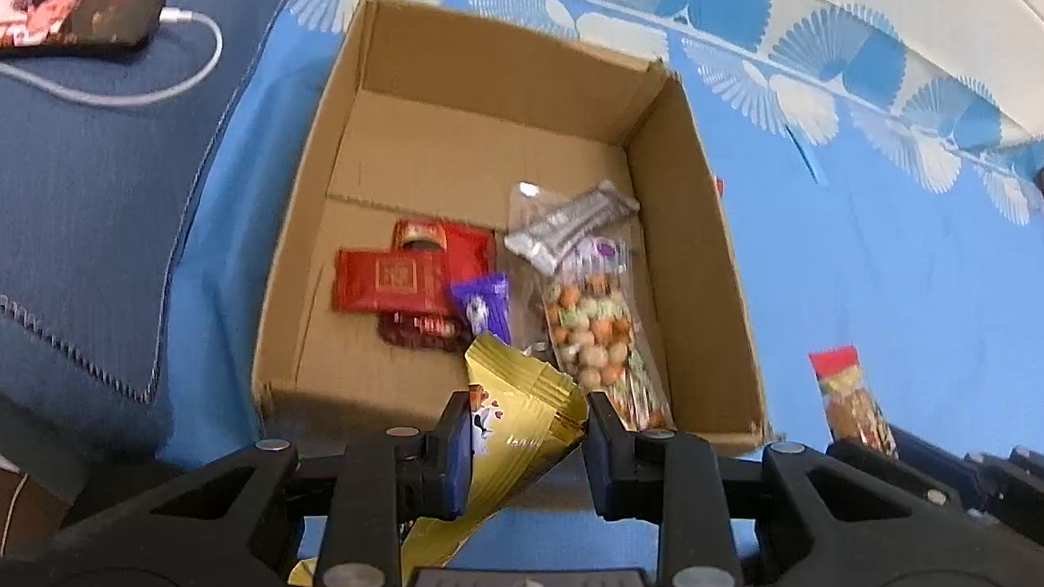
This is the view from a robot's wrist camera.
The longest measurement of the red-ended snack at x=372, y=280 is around 77 mm.
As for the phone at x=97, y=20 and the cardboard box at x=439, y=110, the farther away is the cardboard box.
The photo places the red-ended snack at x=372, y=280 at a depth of 386 mm.
